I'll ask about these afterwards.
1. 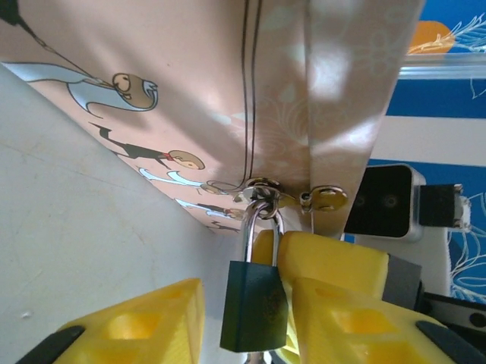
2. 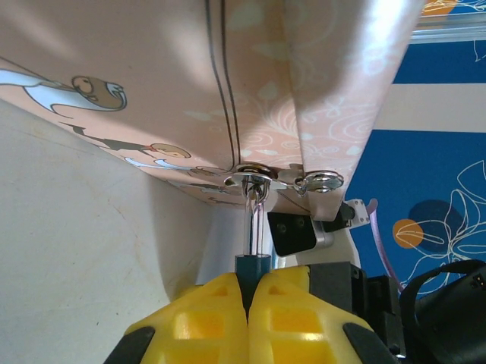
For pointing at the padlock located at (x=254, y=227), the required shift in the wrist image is up.
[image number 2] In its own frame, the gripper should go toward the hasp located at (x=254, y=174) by 0.1 in to the right and 1.2 in up.
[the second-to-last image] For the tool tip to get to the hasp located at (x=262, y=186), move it 0.2 in to the right, 1.0 in up and 0.9 in forward.
